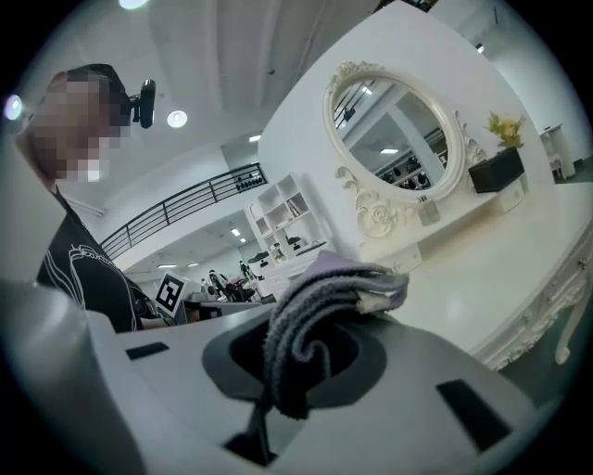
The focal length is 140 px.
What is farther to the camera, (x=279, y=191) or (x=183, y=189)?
(x=183, y=189)

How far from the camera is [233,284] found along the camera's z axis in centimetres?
266.1

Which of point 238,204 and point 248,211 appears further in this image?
point 238,204

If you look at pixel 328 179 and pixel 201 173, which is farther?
pixel 201 173

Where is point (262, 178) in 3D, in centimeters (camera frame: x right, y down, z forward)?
(-93.5, -163.1, 379.8)

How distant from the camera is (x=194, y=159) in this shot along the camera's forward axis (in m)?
3.409

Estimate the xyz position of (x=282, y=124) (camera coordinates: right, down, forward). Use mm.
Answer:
(-223, -1882, 2011)

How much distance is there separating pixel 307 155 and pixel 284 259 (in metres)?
1.655

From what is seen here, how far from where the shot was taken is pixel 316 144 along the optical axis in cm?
162.3

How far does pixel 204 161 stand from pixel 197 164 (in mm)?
213

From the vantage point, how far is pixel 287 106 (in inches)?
65.72

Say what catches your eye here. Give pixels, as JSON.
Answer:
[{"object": "black box", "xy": [497, 172]}, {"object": "oval mirror", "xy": [393, 116]}]

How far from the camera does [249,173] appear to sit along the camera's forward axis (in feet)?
12.287

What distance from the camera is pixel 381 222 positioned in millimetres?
456

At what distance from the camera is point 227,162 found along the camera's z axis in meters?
3.784

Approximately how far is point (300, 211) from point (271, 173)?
177.2 centimetres

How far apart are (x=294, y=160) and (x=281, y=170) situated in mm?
589

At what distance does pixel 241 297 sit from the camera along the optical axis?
2592 millimetres
